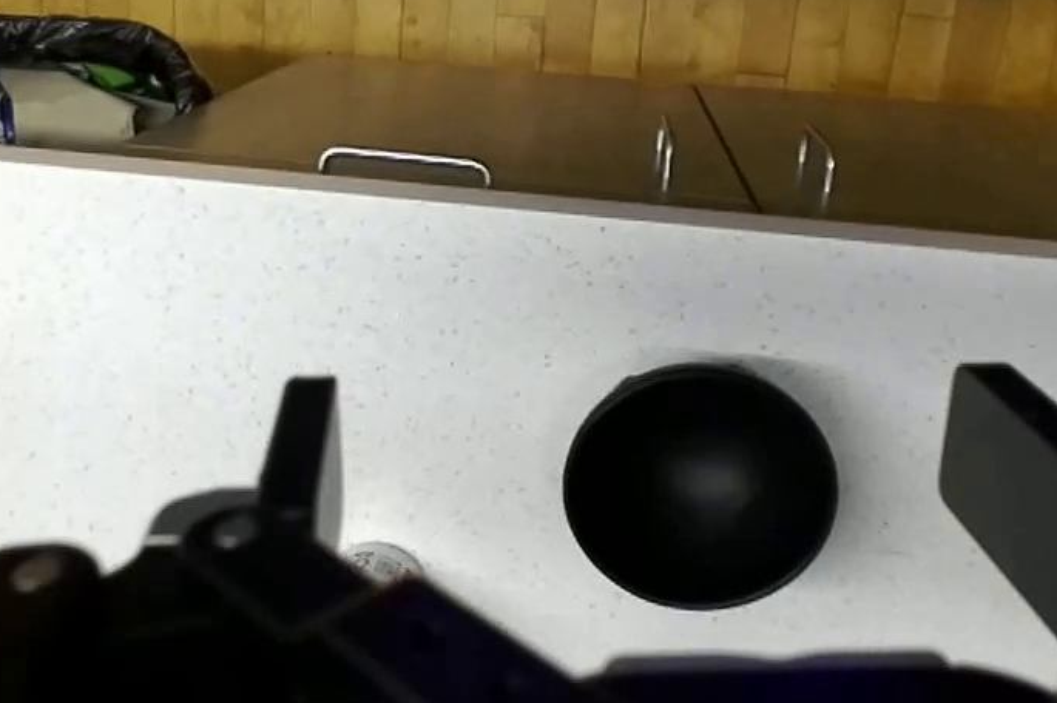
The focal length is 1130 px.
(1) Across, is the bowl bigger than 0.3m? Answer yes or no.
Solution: no
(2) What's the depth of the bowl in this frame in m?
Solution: approximately 0.550m
